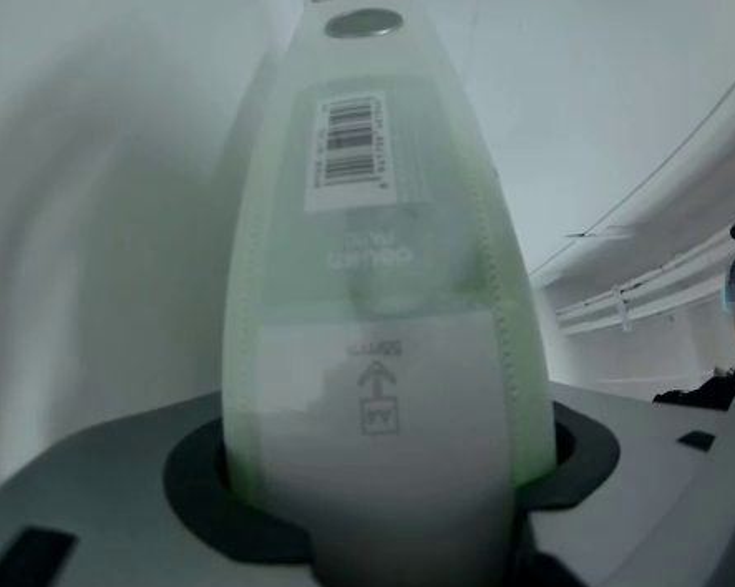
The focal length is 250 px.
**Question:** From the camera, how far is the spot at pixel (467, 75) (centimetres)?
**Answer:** 41.7

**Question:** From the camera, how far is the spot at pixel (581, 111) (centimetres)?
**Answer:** 44.6

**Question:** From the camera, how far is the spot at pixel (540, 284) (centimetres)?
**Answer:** 218.4

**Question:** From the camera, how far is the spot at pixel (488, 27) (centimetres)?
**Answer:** 29.7

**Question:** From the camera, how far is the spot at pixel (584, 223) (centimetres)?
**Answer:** 104.2

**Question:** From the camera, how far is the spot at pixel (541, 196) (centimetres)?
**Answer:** 85.1

